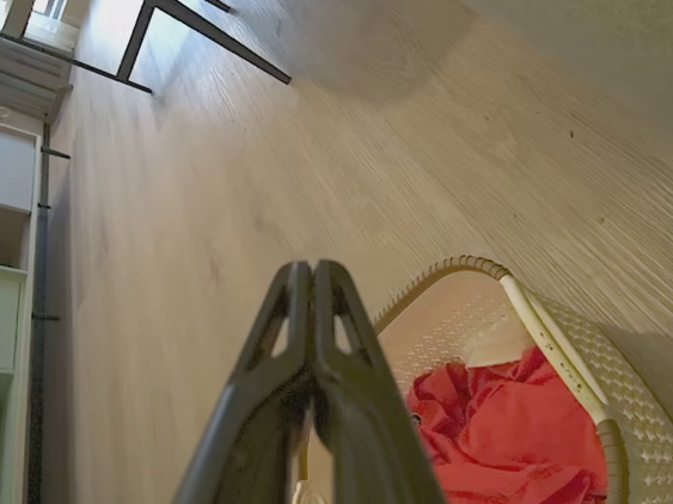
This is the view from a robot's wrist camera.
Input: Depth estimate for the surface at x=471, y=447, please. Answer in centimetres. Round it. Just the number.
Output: 52
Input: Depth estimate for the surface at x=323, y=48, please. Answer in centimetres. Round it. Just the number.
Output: 101
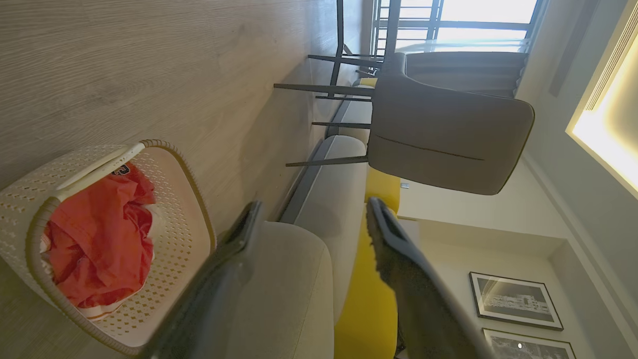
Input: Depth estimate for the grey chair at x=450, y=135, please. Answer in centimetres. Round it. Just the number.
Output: 93
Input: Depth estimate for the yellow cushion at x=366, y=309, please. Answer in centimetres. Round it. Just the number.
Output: 153
